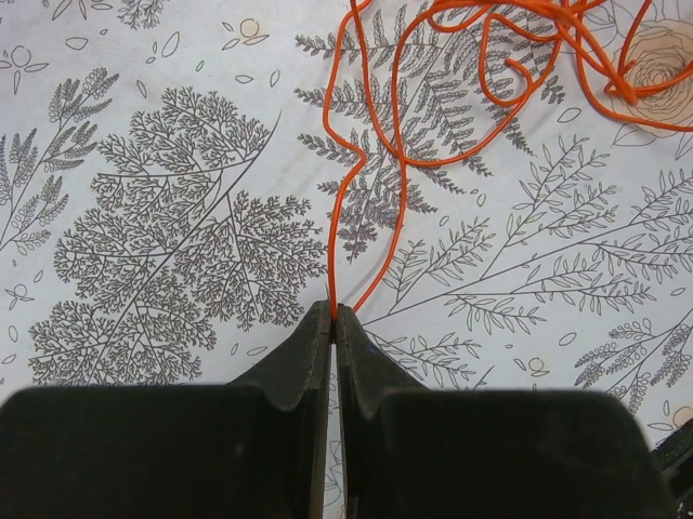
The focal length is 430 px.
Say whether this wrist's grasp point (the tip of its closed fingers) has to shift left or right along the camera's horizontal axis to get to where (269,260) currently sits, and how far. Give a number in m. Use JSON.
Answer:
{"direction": "left", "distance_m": 0.027}

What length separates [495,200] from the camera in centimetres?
16.9

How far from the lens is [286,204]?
0.173 meters

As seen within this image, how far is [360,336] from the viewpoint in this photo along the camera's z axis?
4.28 inches

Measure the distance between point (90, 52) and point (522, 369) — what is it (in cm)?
21.9

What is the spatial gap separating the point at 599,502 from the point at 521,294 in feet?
0.508

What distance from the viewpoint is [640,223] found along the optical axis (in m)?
0.167

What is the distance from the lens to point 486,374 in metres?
0.178

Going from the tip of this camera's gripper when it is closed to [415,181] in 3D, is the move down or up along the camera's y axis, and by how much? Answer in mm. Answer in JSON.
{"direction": "up", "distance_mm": 51}

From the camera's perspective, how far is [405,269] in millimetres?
174

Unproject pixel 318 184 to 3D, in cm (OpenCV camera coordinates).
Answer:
(-0.8, -3.2, 17.1)

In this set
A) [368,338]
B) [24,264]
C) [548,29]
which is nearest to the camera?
[368,338]

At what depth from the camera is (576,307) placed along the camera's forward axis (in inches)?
6.79

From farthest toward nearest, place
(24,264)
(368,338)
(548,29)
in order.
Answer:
(24,264) → (548,29) → (368,338)

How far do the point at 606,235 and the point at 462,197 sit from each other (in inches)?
2.35

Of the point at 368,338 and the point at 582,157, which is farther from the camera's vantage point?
the point at 582,157

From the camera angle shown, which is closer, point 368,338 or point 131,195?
point 368,338

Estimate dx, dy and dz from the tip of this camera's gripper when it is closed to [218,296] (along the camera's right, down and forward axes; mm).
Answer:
(-49, -4, 30)

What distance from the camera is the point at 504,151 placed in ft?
0.546

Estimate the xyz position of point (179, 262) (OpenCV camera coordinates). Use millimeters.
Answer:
(-67, -1, 178)

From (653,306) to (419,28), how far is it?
146 mm

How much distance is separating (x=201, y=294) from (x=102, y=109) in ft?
0.281

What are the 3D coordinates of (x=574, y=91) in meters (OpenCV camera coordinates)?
(0.091, -0.067, 0.162)

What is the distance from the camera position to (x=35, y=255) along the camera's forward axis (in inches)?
7.11

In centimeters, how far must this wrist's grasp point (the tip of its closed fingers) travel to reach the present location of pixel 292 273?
3.5

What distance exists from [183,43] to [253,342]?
0.124m
